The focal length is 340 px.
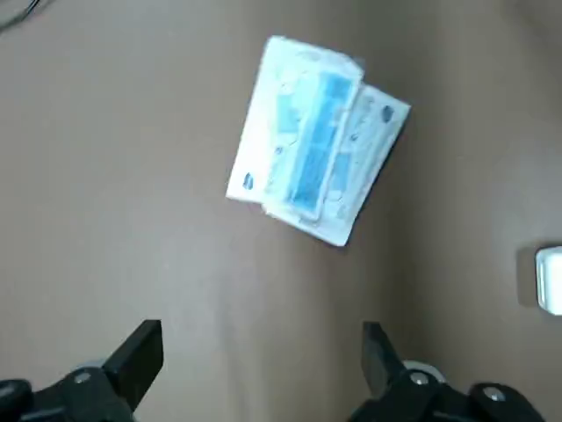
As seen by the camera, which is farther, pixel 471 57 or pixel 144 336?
pixel 471 57

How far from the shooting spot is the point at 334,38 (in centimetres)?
51.7

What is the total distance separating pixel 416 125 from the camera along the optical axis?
1.778 feet

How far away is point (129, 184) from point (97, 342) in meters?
0.260

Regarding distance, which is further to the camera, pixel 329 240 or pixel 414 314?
pixel 414 314

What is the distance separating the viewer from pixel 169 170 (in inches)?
20.50

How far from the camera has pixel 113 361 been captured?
0.350ft

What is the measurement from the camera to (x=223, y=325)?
555 mm

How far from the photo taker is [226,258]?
0.543 m

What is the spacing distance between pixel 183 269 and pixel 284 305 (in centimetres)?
17.3

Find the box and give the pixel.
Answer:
[550,280]

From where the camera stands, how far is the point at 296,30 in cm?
51.1

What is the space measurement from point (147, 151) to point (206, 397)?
1.355 ft

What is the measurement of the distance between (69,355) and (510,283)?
74.8 centimetres

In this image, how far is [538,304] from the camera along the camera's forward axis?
59.9cm

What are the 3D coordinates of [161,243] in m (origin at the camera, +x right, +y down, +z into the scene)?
(-0.190, 0.044, 0.532)

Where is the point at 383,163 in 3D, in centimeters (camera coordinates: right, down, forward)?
(16.1, -8.4, 54.5)

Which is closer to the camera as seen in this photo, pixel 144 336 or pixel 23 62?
pixel 144 336
